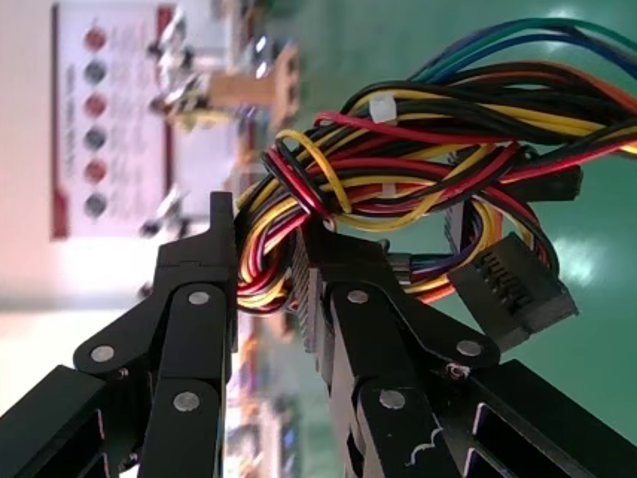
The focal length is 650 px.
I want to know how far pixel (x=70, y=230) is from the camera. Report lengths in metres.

7.28 meters

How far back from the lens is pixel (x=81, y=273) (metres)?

7.29 meters

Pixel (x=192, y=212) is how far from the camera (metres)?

7.13 meters

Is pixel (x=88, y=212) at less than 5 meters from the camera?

no

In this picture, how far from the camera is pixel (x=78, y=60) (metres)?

7.14 meters

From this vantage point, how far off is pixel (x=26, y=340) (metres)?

7.19 meters

